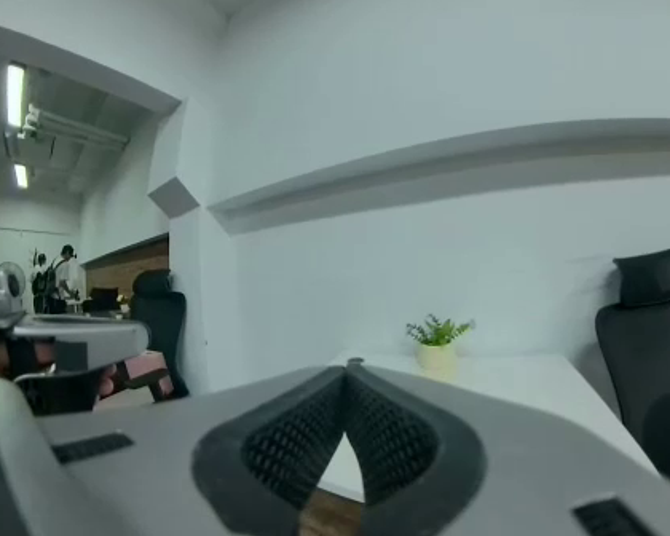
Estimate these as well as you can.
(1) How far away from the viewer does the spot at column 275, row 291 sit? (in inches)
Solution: 46.0 inches
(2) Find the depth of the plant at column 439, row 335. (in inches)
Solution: 29.3 inches
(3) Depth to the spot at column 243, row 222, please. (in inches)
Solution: 50.2 inches
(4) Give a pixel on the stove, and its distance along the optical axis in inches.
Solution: Not in the image
